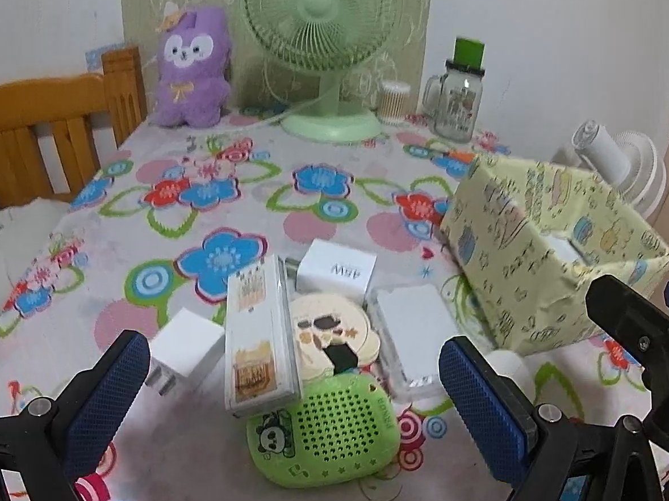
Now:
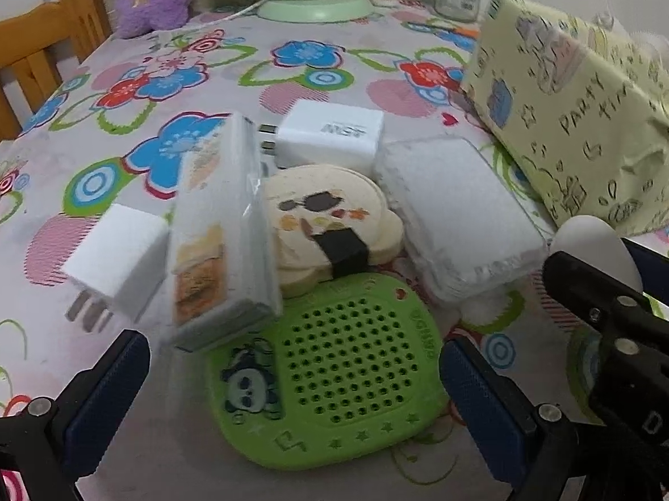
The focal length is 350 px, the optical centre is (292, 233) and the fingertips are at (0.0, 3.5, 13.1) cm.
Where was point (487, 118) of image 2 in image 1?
[457, 253]
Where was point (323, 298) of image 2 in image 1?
[323, 387]
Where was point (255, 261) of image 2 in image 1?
[291, 366]
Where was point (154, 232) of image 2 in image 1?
[216, 336]
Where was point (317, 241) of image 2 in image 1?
[324, 351]
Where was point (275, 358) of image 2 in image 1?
[291, 422]
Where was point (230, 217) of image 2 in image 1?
[276, 338]
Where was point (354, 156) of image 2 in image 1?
[350, 290]
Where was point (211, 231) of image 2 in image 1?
[262, 345]
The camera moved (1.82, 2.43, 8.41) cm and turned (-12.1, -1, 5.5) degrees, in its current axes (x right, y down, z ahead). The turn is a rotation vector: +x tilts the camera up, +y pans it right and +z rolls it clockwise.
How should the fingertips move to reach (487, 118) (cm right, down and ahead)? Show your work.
Same point in image 1: (457, 253)
Lens distortion: too large to triangulate
Estimated depth ≈ 21.7 cm
Right of the camera ≈ 14.3 cm
Down from the camera ≈ -8.4 cm
From the fingertips = (right, down, depth) - fingertips = (14.3, -8.4, 21.7) - (0.0, 3.5, 13.1) = (14.3, -11.9, 8.6) cm
Between the fingers? no
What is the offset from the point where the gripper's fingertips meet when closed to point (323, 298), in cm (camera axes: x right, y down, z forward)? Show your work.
Same point in image 1: (323, 387)
Lens distortion: too large to triangulate
Estimated depth ≈ 13.9 cm
Right of the camera = (x - centre x) · depth / focal length = (323 - 292) · 13.9 / 350 = 1.2 cm
Down from the camera = (y - centre y) · depth / focal length = (298 - 233) · 13.9 / 350 = 2.6 cm
From the fingertips = (right, down, depth) - fingertips = (1.2, 2.6, 13.9) - (0.0, 3.5, 13.1) = (1.2, -0.9, 0.8) cm
Between the fingers? maybe
